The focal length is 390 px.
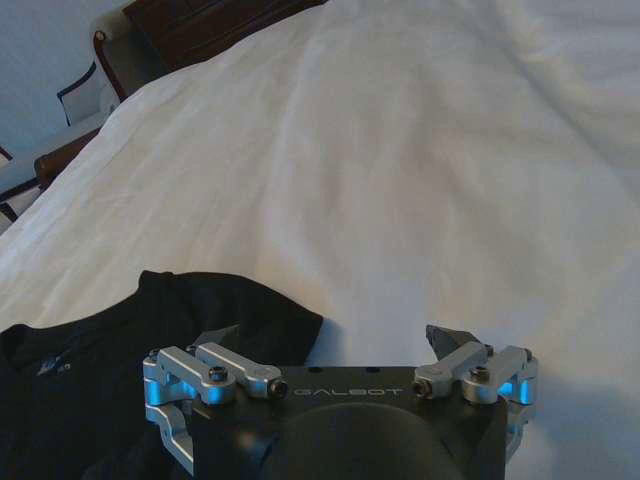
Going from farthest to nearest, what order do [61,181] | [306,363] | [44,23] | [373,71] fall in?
[44,23], [61,181], [373,71], [306,363]

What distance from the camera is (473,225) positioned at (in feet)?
0.83

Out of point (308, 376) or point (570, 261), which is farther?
point (570, 261)

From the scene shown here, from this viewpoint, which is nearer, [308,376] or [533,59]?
[308,376]

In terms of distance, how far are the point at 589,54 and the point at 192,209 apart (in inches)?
15.81

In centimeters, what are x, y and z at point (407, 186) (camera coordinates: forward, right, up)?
(30.4, 7.1, 4.4)

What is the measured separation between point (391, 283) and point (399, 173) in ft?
0.35

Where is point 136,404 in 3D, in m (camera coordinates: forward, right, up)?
(0.263, -0.121, -0.109)

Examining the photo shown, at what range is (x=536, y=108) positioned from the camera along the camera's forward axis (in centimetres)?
30.4

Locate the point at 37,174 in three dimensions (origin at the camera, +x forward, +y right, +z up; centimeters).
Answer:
(148.9, -106.8, 26.4)

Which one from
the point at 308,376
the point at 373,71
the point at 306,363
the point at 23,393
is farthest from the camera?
the point at 373,71

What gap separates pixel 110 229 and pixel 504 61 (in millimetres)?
487

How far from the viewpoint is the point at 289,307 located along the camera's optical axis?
26.0 cm

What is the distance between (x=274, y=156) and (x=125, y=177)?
32.0cm

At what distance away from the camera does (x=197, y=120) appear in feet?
2.25

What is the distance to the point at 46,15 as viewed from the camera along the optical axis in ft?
9.51

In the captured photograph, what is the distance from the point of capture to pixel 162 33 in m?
2.50

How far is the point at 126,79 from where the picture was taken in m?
2.56

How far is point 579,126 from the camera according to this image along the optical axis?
0.27 m

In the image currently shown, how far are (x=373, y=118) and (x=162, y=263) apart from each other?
254mm

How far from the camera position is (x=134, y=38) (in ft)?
8.62

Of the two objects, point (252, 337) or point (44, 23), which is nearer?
point (252, 337)

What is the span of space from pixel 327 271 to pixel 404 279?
58 mm
